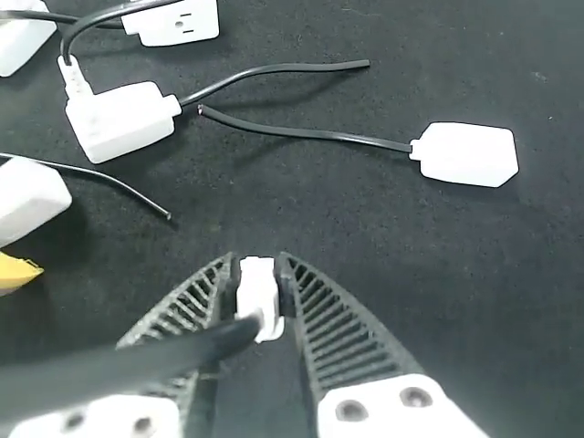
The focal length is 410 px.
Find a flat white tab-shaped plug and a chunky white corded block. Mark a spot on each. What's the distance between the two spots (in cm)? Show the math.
Flat white tab-shaped plug: at (464, 154), depth ~ 22.2 cm
Chunky white corded block: at (119, 119), depth ~ 21.6 cm
Gap across the image ~ 18.3 cm
Depth gap = 22.2 - 21.6 = 0.6 cm
Straight-line distance = sqrt(gap across the image**2 + depth gap**2) = sqrt(18.3**2 + 0.6**2) = 18.3 cm
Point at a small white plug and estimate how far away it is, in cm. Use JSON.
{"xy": [255, 297], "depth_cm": 12.0}
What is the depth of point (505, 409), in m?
0.191
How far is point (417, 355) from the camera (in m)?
0.198
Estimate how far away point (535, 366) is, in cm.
20.0
